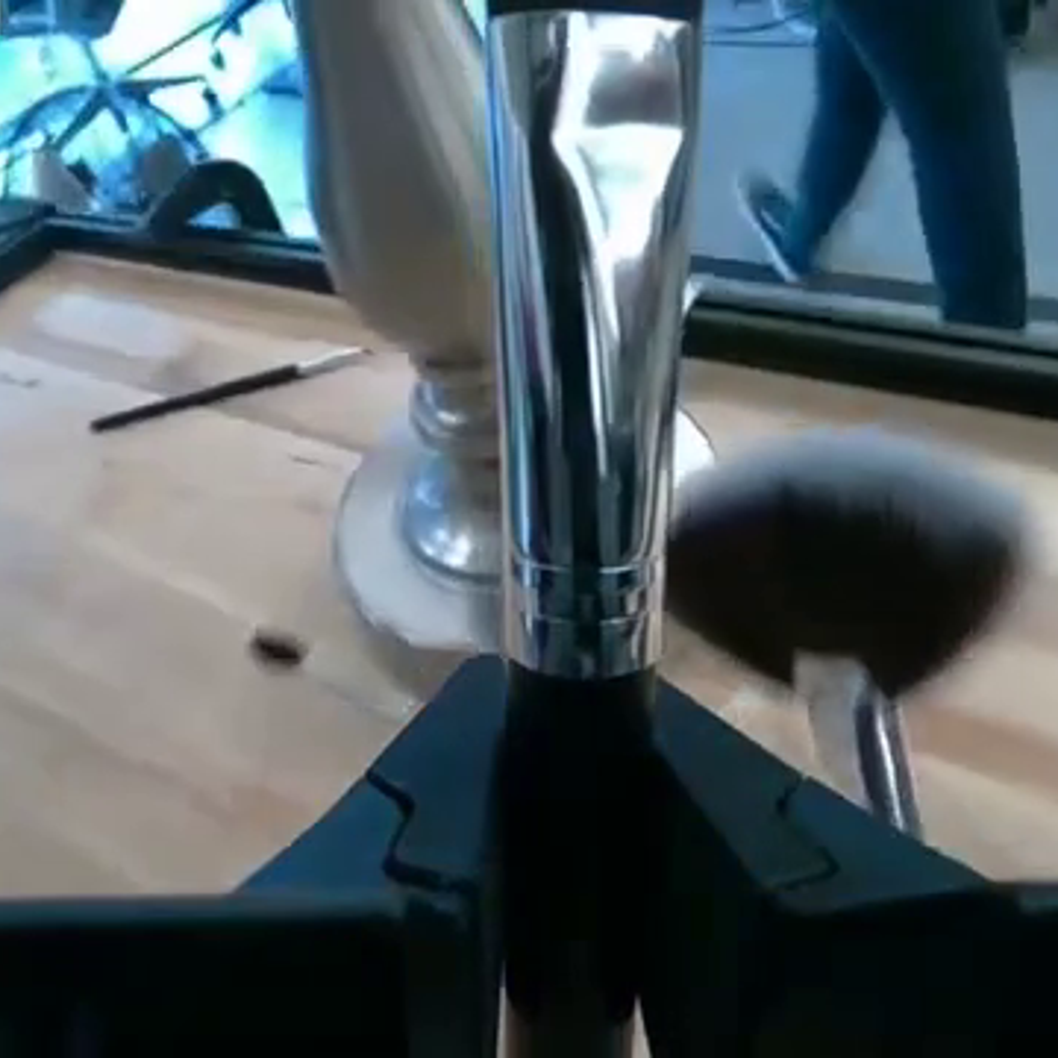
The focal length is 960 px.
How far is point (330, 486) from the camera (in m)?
0.383
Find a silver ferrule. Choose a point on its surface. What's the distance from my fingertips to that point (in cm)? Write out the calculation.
Where the fingertips would meet: at (564, 694), depth ≈ 10.9 cm
Silver ferrule: at (589, 72), depth ≈ 6.7 cm
Forward = object depth - fingertip depth = 6.7 - 10.9 = -4.2 cm
Right of the fingertips ≈ -0.2 cm
Down from the fingertips ≈ -5.1 cm
Straight-line distance = √(forward² + right² + down²) = √((-4.2)² + (-0.2)² + (-5.1)²) = 6.6 cm
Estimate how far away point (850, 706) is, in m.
0.154
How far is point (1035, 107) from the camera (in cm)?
213.5
